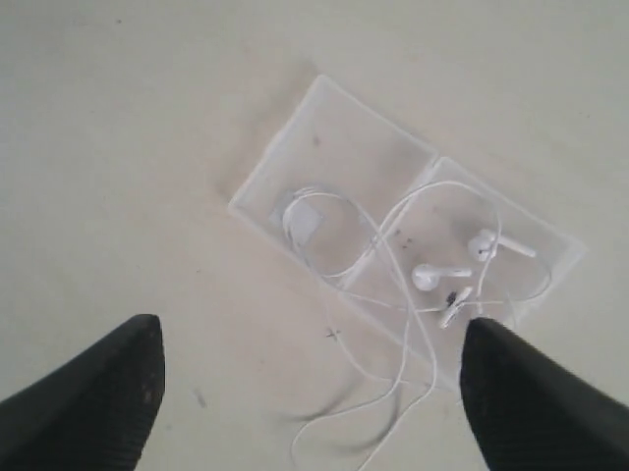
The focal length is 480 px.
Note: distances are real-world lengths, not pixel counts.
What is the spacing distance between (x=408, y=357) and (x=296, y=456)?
0.10 m

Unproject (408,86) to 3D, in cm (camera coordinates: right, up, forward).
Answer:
(6.2, 8.3, 31.3)

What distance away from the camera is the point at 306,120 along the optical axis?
1.077ft

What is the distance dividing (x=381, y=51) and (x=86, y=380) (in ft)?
0.93

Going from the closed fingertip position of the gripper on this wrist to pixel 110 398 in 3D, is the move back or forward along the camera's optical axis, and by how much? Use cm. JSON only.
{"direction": "back", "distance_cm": 2.9}

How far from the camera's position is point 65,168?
380 millimetres

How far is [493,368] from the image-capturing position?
4.02 inches

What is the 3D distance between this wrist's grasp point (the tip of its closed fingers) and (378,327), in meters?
0.20

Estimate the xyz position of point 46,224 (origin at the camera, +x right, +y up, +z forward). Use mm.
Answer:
(-208, -6, 382)

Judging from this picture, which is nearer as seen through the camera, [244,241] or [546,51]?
[546,51]

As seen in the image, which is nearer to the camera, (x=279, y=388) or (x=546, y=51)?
(x=546, y=51)

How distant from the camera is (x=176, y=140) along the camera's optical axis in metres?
0.36

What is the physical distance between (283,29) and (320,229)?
0.14 metres

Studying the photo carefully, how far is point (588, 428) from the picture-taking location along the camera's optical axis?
7.2 cm

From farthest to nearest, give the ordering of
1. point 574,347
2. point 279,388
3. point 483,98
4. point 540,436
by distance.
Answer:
point 279,388 → point 483,98 → point 574,347 → point 540,436

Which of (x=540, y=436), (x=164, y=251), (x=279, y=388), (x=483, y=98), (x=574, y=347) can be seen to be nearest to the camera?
(x=540, y=436)

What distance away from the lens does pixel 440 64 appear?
1.012 ft

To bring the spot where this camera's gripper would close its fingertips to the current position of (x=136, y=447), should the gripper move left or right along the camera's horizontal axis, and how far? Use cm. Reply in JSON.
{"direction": "left", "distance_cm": 3.7}

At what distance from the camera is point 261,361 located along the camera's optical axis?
0.33m

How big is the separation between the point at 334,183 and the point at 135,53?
7.35 inches

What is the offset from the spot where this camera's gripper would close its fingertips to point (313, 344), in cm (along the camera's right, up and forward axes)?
(0.1, -5.3, 19.9)

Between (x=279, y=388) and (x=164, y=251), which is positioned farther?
(x=164, y=251)

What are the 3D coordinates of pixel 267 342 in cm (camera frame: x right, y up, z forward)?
(-3.0, -8.6, 32.8)

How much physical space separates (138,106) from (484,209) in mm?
258

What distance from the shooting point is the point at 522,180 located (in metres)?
0.29

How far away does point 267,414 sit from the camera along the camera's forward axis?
1.066 ft

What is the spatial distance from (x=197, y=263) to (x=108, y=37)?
0.19m
